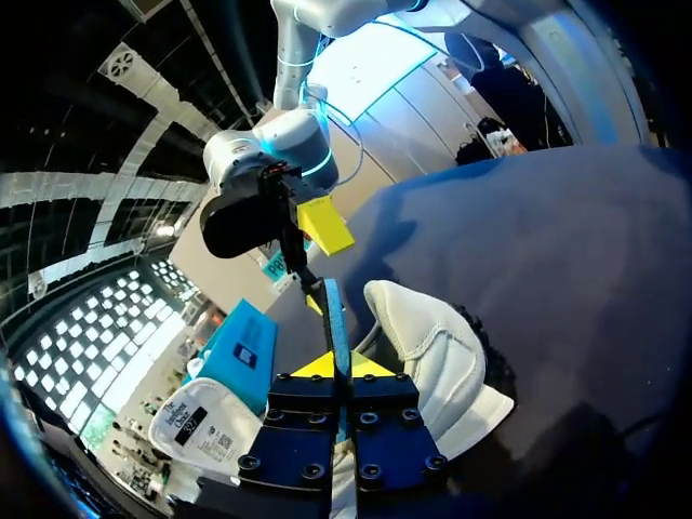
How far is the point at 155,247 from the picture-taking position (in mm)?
5782

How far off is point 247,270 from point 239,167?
225.8cm

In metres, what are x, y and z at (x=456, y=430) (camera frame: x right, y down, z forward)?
(0.067, 0.099, 0.097)

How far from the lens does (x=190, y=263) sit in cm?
221.3

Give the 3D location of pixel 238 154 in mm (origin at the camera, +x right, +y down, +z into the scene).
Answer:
(-138, -145, 251)

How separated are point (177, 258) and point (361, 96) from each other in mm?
2551

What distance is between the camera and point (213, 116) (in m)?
4.286

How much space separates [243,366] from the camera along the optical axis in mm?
392

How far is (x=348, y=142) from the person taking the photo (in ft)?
6.300

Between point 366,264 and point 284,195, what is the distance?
336mm

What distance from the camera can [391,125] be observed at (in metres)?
1.970

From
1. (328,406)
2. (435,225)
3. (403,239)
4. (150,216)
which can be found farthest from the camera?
(150,216)

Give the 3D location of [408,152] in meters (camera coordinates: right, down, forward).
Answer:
(0.647, -1.133, 2.060)

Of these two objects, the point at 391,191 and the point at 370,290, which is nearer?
the point at 370,290

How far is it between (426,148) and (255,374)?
2455 millimetres

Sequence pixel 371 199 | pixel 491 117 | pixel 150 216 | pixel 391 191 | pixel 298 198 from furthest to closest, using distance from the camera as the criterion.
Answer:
pixel 150 216 → pixel 491 117 → pixel 371 199 → pixel 391 191 → pixel 298 198

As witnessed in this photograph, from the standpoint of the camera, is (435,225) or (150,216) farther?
(150,216)

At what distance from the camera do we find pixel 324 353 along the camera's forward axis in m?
0.353

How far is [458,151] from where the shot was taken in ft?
6.590

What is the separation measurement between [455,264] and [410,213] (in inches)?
10.46

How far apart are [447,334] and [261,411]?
400mm

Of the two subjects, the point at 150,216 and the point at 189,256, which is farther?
the point at 150,216

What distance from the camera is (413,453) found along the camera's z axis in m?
0.048
